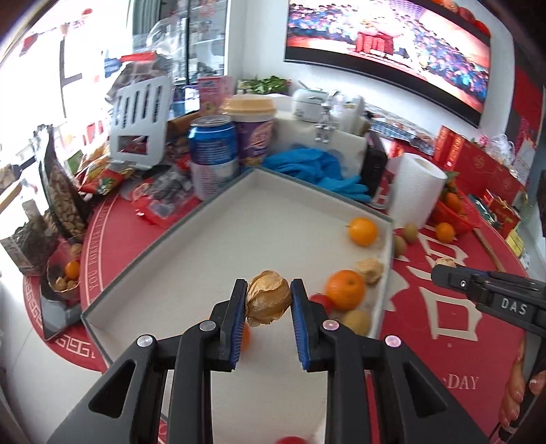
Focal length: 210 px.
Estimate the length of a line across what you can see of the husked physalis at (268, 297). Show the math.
Actual size ≈ 3.0 cm
Edge pixels: (268, 270), (268, 324)
Apparent size = 324 − 270 = 54 px
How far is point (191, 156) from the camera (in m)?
0.238
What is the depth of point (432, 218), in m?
0.297
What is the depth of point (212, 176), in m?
0.250
